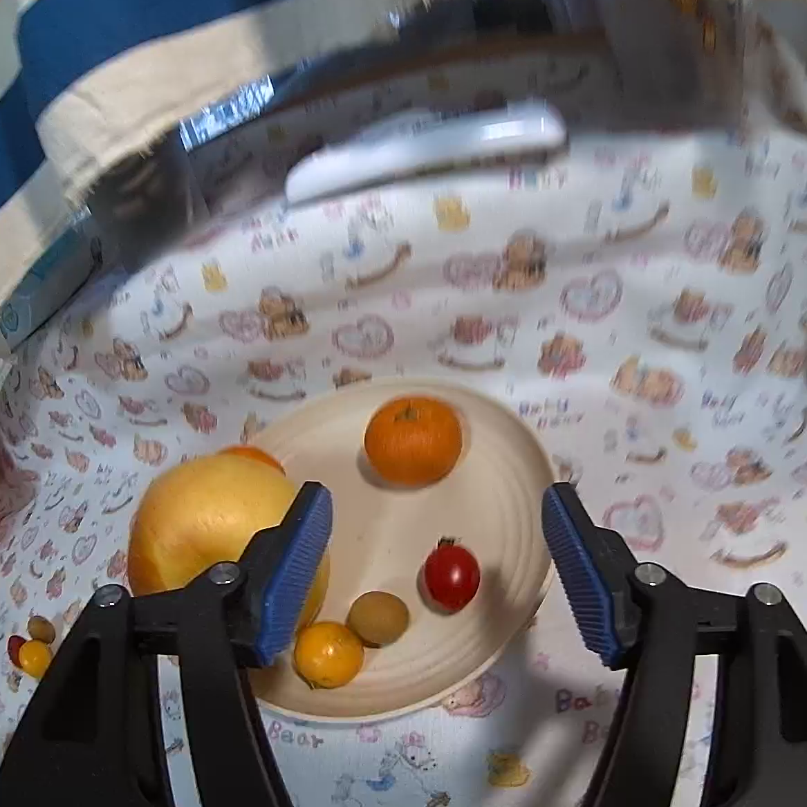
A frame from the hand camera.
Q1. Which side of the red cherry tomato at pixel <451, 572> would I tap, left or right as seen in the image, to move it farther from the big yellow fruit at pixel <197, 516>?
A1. Left

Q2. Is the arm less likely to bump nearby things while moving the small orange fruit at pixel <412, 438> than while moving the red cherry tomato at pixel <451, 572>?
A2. No

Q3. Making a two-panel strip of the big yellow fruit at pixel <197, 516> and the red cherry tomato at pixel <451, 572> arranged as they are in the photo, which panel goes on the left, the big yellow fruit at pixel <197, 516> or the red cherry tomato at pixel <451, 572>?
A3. The big yellow fruit

